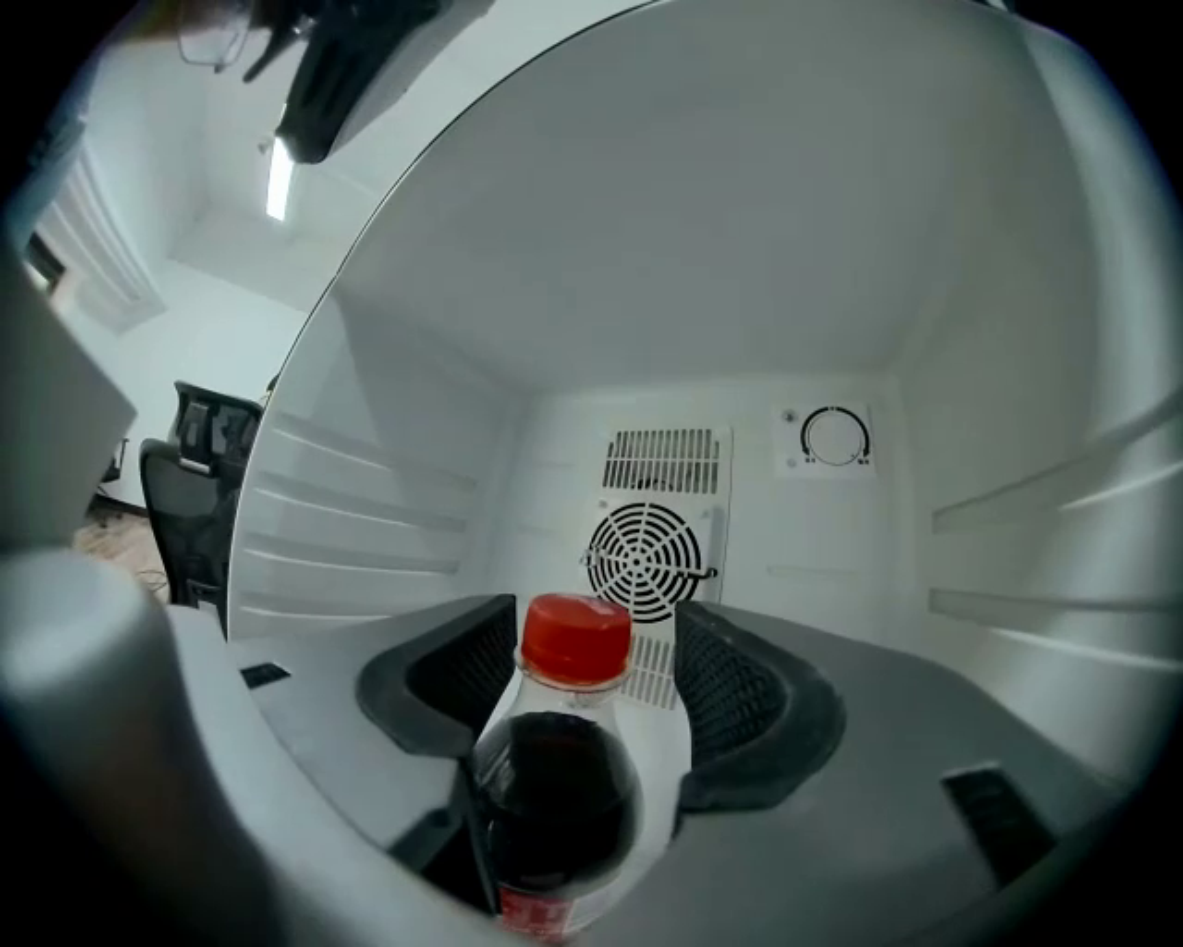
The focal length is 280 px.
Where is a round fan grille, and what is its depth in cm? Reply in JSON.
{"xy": [642, 557], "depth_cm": 18.0}
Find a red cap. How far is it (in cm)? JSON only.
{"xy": [577, 639], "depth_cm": 6.6}
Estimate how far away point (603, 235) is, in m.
0.110
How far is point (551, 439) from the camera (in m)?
0.264
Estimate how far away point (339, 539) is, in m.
0.159
